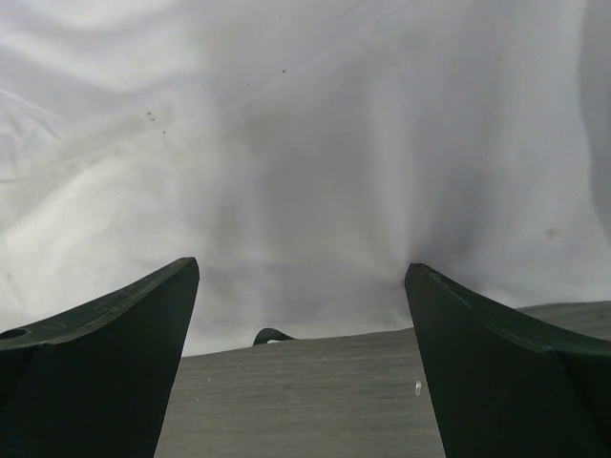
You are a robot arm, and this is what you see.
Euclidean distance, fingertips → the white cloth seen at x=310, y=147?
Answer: The distance from the fingertips to the white cloth seen at x=310, y=147 is 2.0in.
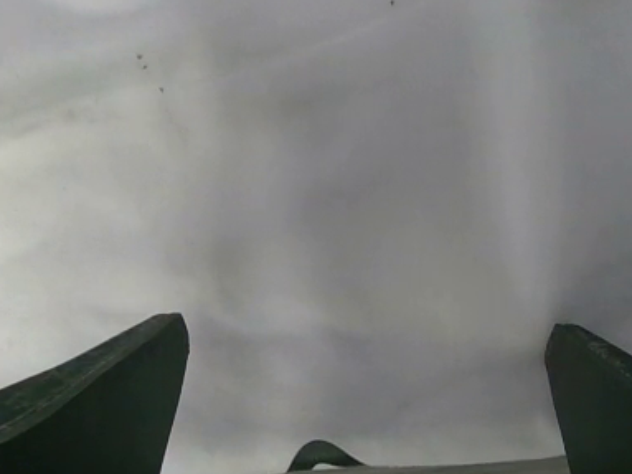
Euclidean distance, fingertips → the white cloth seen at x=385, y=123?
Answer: The distance from the fingertips to the white cloth seen at x=385, y=123 is 2.0in.
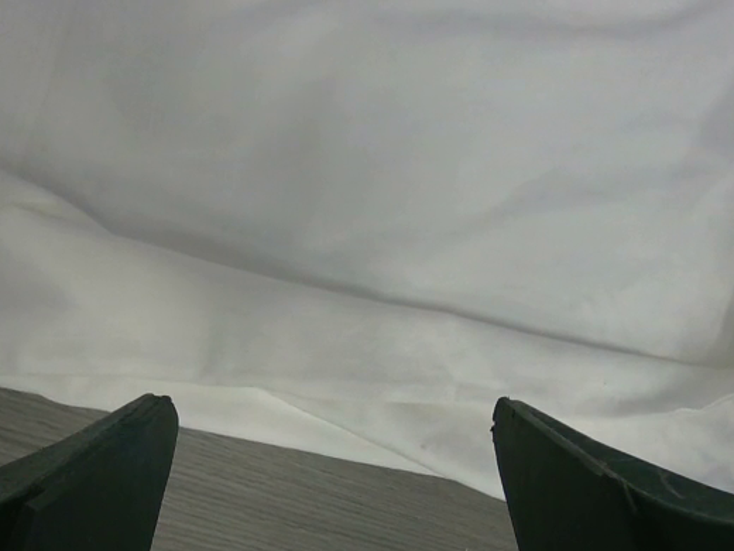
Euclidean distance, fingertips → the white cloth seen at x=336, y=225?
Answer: The distance from the fingertips to the white cloth seen at x=336, y=225 is 3.8in.
